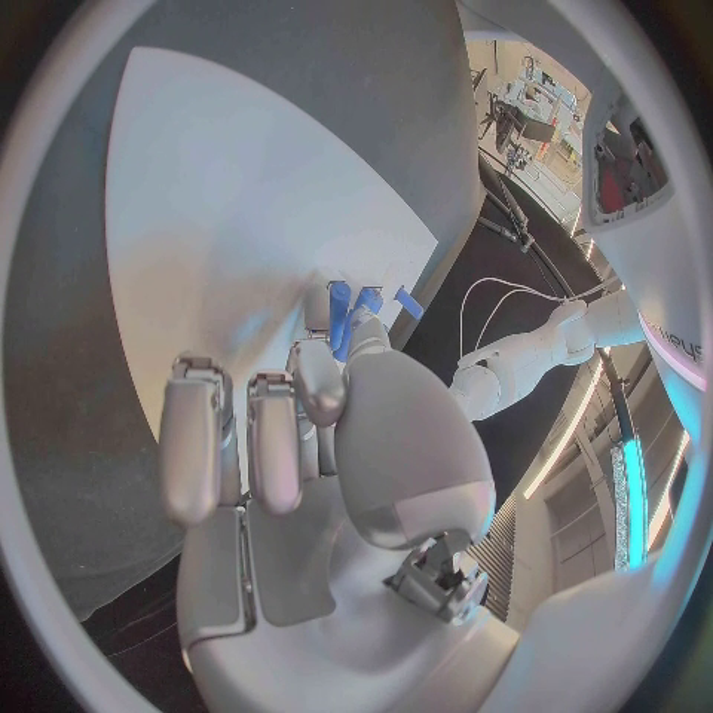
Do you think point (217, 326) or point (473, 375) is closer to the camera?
point (217, 326)
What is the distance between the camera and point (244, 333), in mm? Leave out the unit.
108
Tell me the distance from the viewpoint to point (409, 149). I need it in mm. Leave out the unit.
121
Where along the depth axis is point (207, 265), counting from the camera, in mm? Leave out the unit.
70
